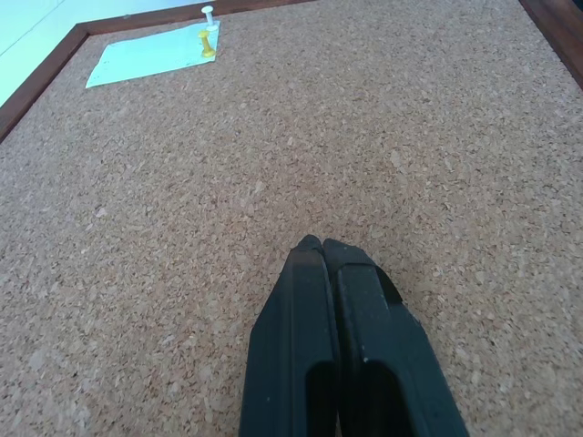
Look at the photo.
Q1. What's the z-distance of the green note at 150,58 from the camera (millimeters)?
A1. 207 millimeters

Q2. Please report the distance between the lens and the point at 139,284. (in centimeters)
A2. 11.3 centimeters

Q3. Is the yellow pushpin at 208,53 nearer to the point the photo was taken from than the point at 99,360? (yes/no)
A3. no

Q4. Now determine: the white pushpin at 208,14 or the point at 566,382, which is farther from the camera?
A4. the white pushpin at 208,14

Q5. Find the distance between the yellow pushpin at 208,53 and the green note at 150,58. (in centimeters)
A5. 3.7 centimeters

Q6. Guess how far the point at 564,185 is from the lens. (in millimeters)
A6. 109 millimeters

